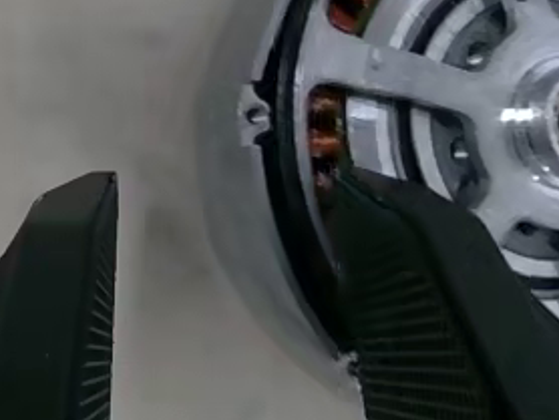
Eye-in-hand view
For this image, determine the depth of point 103,226. Answer in cm.
8.2
For this image, determine the depth of point 477,39. Answer in cm.
11.2
For this image, determine the depth of point 555,185. Answer in cm.
11.2
For this image, determine the depth of point 73,304. Answer in cm.
6.7
For this image, determine the depth of point 433,370. Answer in cm.
7.2
For this image, determine the depth of point 222,23. Answer in cm.
12.0
Are the camera and point 381,416 less than 10 centimeters apart? Write 1 for yes and 0 for no.
1
How distant is point 477,39 from point 103,226 in cm?
6.0
